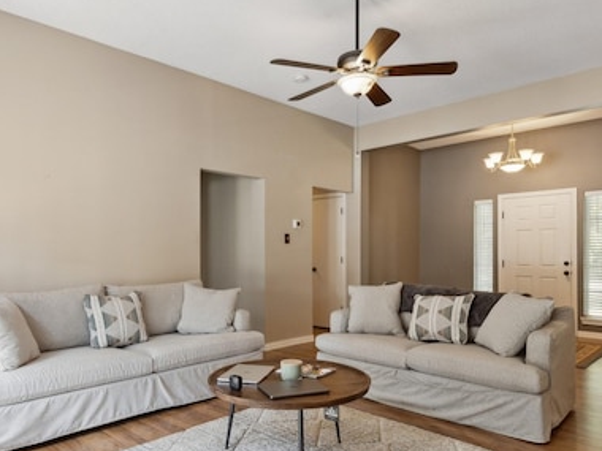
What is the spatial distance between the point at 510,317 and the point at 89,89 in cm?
378

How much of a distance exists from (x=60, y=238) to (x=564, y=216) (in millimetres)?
6229

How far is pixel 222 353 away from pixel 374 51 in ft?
8.05

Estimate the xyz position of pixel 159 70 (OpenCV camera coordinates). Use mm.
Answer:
(-1371, -1479, 4436)

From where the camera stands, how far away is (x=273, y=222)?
5.45 meters

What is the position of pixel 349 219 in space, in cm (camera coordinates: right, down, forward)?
(66, -7, 658)

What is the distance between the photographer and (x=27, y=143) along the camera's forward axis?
11.6ft

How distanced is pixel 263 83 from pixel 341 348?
9.54 ft

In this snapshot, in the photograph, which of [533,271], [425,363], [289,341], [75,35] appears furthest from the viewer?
[533,271]

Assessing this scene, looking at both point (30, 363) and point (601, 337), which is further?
point (601, 337)

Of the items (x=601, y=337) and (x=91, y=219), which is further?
(x=601, y=337)

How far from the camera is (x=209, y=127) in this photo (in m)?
4.86

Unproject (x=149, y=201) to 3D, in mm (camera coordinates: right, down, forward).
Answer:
(-1447, -219, 4316)

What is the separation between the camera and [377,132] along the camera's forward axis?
20.9ft

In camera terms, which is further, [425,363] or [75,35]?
[75,35]

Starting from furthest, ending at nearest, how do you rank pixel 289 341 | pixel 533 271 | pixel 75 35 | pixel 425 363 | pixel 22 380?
pixel 533 271
pixel 289 341
pixel 75 35
pixel 425 363
pixel 22 380

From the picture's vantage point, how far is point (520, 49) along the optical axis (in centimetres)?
429

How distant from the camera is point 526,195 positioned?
6843 millimetres

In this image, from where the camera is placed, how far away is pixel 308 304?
5.87 meters

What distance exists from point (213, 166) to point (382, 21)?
2.17 metres

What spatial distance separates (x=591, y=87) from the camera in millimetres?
4718

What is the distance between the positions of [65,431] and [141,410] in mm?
515

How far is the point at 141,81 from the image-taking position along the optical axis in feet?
14.1
